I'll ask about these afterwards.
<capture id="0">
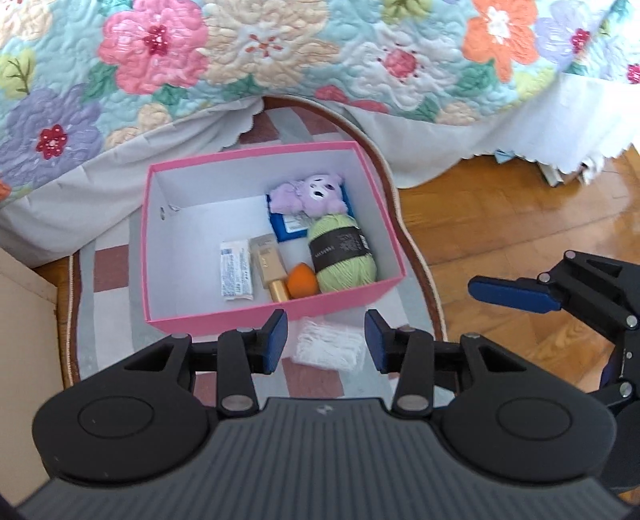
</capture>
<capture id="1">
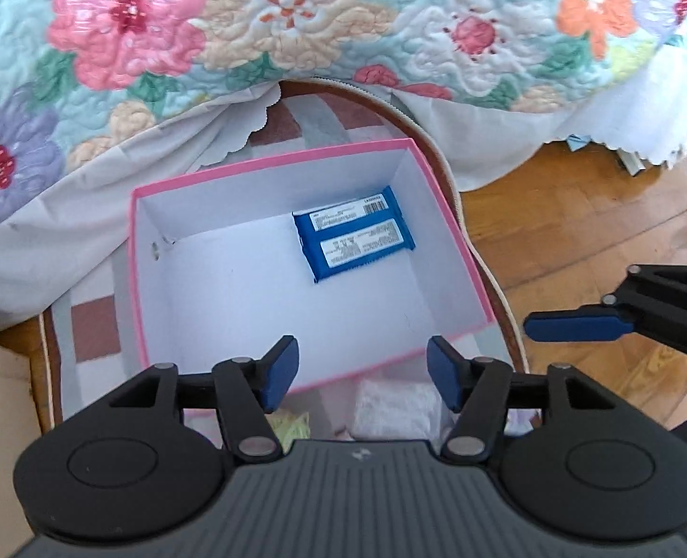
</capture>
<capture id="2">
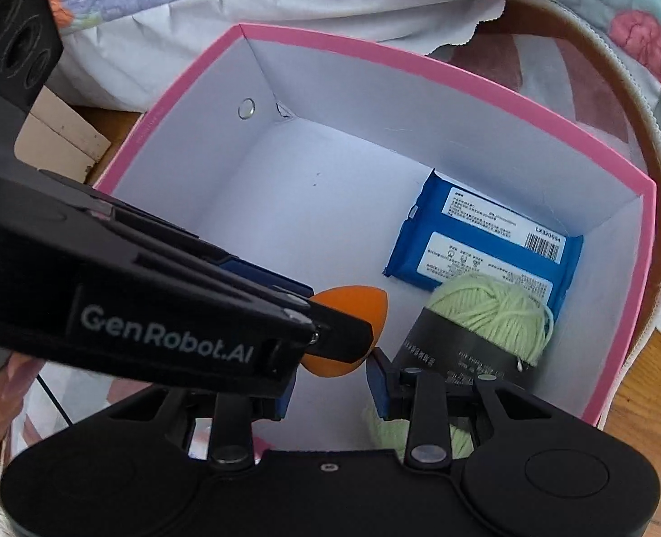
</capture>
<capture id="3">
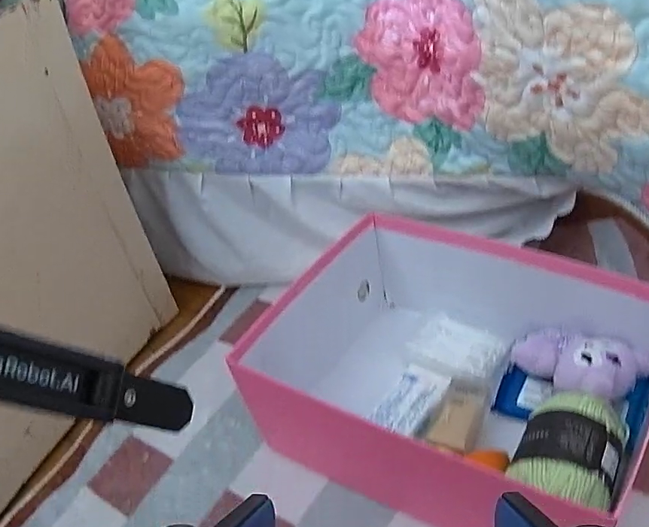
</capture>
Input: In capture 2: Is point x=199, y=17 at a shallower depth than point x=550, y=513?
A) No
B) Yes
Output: A
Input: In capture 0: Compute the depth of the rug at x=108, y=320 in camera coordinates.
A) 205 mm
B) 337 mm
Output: B
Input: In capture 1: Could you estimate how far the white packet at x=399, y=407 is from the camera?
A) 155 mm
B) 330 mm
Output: B
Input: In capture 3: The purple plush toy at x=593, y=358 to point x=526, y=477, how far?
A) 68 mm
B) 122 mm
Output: B
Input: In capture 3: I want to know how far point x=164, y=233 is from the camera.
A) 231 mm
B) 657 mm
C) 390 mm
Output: B
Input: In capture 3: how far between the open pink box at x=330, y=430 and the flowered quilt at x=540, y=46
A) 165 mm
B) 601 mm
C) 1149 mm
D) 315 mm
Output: D
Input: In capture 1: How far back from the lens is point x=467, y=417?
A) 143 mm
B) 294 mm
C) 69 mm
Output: C
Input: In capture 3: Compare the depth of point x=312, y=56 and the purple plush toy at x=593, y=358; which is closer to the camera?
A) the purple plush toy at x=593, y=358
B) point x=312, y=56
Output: A
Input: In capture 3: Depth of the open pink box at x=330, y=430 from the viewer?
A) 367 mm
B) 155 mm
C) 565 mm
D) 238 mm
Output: A
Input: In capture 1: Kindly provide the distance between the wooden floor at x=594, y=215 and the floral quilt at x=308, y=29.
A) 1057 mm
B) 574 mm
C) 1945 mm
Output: B
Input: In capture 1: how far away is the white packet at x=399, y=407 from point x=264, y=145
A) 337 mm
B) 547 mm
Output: A
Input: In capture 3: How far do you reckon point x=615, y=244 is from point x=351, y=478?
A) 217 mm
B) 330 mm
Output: B
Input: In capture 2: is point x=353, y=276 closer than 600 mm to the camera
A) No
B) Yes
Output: B
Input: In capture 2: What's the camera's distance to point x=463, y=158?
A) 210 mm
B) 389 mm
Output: A
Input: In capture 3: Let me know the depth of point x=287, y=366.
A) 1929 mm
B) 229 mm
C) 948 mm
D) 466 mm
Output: D
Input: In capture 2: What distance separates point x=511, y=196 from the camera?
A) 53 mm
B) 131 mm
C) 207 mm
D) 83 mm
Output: C
